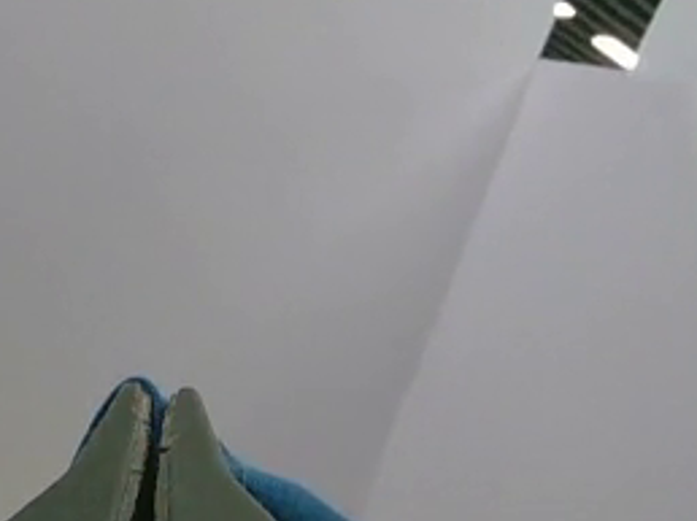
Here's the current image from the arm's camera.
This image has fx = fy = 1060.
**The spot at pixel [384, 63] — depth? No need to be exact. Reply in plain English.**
I'd say 42 in.

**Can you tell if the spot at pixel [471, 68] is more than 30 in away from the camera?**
yes

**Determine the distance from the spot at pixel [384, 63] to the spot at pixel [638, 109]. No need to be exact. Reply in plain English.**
Looks like 11 in.

